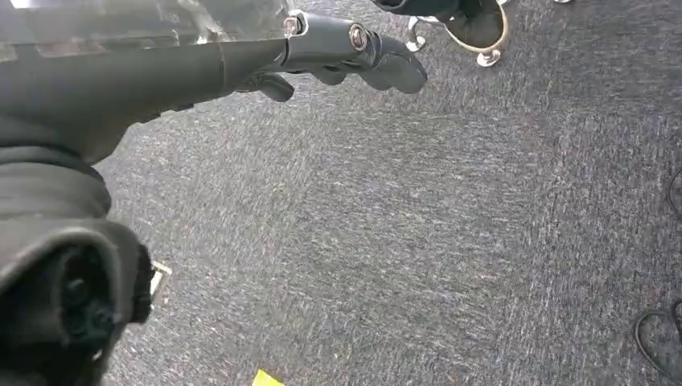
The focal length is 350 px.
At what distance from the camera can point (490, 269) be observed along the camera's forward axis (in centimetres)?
56.8

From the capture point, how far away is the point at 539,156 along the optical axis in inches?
24.03

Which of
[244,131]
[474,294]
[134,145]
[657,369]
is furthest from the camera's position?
[134,145]

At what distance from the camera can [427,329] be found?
0.577 metres

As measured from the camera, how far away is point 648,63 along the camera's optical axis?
0.587 metres

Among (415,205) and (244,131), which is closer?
(415,205)

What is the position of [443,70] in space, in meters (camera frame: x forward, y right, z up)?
(0.804, 0.239, 0.286)

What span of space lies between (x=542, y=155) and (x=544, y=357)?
32.8 centimetres

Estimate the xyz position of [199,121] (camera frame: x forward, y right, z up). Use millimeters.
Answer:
(1262, -507, 266)

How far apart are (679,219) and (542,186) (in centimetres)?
17.3

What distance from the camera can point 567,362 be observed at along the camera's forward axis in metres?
0.470

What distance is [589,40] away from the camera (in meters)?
0.658

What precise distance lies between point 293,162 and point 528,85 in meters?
0.563

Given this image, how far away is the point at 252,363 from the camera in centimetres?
71.3

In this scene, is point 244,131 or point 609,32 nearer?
point 609,32

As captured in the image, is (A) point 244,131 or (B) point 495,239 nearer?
(B) point 495,239

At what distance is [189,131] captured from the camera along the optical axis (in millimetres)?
1265

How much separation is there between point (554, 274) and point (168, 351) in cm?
84.3

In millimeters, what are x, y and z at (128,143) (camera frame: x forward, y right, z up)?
(1481, -904, 217)

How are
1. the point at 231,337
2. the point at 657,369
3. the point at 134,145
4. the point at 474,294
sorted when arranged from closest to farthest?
the point at 657,369
the point at 474,294
the point at 231,337
the point at 134,145

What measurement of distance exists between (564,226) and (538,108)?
0.237m

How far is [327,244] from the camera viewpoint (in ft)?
2.463

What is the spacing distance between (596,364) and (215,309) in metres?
0.734
